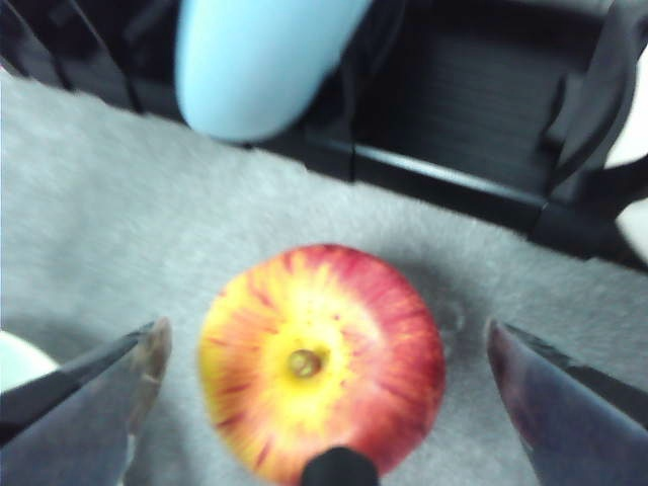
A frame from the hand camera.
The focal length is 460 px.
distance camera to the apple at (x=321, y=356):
11 centimeters
